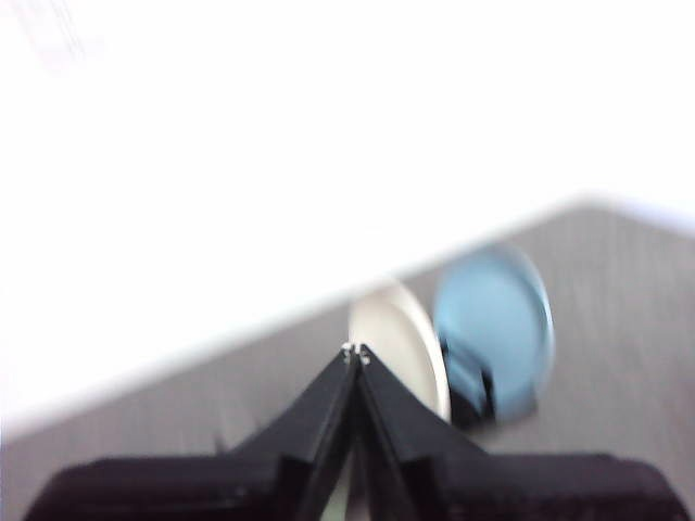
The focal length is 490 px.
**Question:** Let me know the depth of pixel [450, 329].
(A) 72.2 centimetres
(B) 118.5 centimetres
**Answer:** (A)

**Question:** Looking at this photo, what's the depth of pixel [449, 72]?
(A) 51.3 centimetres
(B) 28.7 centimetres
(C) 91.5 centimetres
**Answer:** (C)

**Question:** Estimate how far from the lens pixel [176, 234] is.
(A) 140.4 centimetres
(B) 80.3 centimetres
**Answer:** (B)

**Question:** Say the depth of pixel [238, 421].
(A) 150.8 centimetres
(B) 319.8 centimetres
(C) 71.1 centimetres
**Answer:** (C)

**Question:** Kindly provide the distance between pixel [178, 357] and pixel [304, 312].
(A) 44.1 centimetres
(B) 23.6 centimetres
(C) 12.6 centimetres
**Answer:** (B)

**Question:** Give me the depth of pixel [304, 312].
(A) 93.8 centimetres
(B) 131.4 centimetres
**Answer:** (A)

